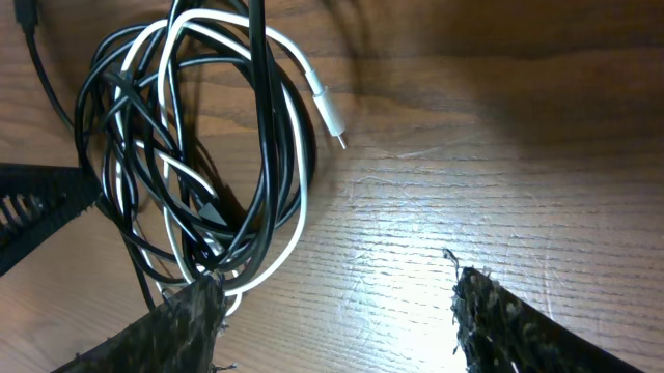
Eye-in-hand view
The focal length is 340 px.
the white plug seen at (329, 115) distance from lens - 5.9 inches
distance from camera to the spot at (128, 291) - 10.4 inches
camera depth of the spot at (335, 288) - 6.9 inches
